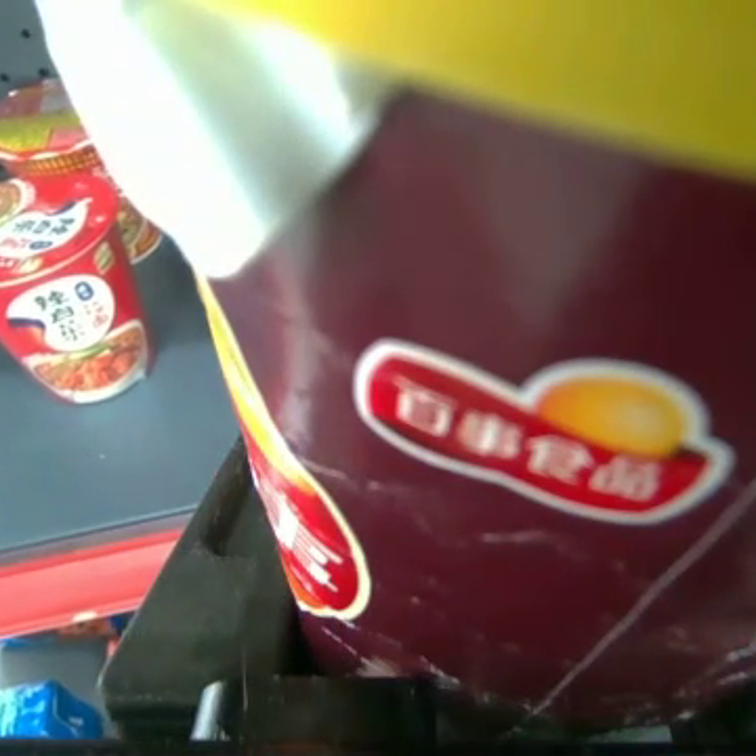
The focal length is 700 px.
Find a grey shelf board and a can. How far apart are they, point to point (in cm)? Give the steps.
Grey shelf board: at (3, 471), depth ≈ 37.1 cm
Can: at (22, 248), depth ≈ 33.0 cm
Difference in the image plane ≈ 11.7 cm
Depth difference = 37.1 - 33.0 = 4.1 cm
Straight-line distance = √(difference in the image plane² + depth difference²) = √(11.7² + 4.1²) = 12.4 cm
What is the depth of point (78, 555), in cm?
33.9
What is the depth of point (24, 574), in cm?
33.4
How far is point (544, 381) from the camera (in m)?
0.040
